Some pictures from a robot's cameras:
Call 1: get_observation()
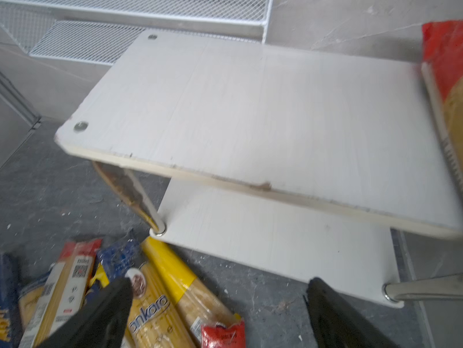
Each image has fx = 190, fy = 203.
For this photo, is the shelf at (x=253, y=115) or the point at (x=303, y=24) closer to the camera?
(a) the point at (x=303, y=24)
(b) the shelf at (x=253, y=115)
(b)
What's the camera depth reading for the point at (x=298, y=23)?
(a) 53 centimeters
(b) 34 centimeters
(b)
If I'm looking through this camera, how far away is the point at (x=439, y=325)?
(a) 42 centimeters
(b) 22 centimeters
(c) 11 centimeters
(a)
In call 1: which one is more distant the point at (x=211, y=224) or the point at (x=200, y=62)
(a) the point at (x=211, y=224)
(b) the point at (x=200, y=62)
(a)
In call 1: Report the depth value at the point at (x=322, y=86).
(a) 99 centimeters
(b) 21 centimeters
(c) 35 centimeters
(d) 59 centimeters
(b)
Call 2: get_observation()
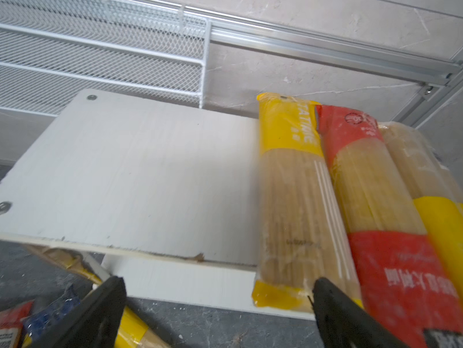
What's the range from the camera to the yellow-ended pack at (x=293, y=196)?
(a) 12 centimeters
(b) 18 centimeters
(b)
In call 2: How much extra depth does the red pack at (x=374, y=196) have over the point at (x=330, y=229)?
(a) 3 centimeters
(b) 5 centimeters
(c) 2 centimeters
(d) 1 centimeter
(a)
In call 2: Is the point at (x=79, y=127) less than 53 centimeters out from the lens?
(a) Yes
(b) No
(a)
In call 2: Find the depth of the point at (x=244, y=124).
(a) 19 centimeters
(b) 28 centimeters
(b)
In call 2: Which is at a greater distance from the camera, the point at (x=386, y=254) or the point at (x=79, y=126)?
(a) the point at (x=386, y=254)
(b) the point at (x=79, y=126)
(b)
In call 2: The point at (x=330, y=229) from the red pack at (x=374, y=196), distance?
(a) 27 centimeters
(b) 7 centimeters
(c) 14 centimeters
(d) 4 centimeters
(b)
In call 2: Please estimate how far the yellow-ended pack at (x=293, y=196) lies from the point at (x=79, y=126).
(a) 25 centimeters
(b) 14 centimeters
(a)
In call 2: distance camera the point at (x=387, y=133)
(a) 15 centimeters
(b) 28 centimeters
(b)
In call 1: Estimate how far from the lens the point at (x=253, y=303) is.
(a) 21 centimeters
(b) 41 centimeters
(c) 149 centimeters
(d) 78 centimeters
(b)
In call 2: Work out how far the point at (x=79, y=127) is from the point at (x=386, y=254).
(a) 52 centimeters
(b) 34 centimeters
(b)
